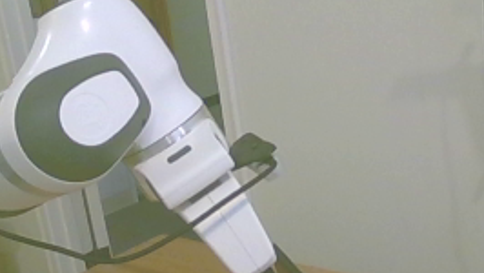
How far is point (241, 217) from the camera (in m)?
0.56
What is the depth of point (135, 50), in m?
0.57
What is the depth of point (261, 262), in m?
0.56
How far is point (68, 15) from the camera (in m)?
0.55
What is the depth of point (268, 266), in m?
0.60
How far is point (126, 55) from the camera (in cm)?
56.6
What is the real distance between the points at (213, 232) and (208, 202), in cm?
2.3
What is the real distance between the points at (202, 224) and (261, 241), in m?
0.05
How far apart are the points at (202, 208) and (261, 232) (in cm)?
4.9
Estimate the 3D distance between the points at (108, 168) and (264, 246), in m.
0.13
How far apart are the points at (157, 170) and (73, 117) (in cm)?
9.3
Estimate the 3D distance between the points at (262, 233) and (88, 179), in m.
0.14
